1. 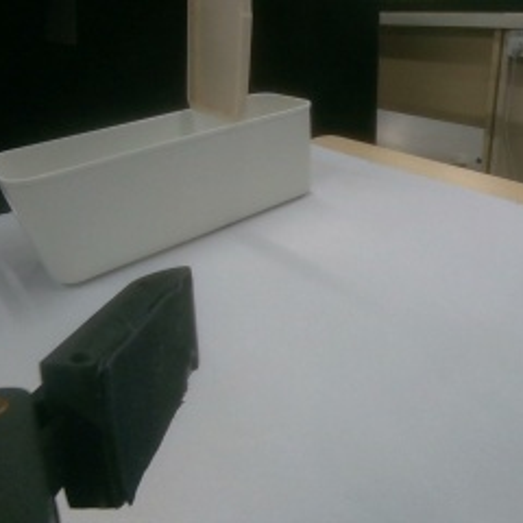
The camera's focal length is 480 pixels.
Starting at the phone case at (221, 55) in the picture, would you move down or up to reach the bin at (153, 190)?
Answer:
Down.
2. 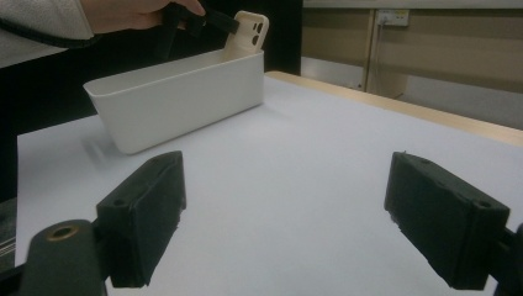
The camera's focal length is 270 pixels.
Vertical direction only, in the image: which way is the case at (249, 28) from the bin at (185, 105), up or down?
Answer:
Up.
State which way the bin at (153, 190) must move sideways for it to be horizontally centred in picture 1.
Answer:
Right.
